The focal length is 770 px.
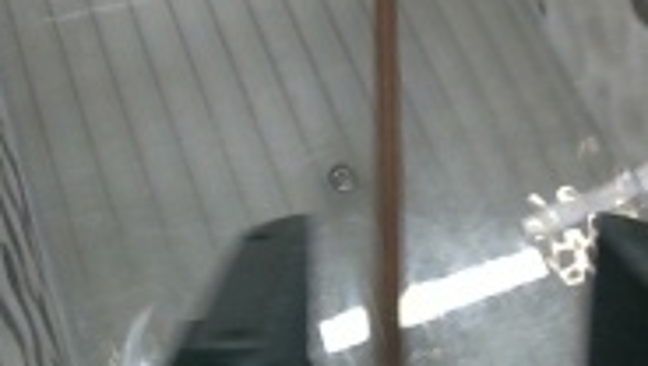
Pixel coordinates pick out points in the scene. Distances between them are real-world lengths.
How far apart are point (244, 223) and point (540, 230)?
75mm

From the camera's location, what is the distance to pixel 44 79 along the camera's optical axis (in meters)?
0.21

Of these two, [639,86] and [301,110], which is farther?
[301,110]

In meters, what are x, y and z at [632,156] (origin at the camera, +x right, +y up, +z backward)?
(0.081, 0.007, -0.196)

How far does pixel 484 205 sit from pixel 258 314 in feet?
0.41

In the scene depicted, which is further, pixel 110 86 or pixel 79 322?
pixel 110 86

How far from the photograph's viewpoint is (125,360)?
0.577ft

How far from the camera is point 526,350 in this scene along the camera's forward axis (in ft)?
0.59

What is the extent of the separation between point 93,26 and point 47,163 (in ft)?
0.14

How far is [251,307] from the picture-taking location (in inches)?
3.25

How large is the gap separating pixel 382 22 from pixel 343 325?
8.8 centimetres

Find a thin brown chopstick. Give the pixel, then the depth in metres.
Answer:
(389, 237), 0.191 metres

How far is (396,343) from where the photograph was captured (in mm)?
180

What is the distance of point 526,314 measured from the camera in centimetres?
18.4

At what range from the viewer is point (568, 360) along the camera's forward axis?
18.0 cm

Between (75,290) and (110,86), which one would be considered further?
(110,86)

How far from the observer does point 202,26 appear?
0.22m

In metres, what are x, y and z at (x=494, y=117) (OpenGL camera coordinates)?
(0.047, 0.018, -0.207)
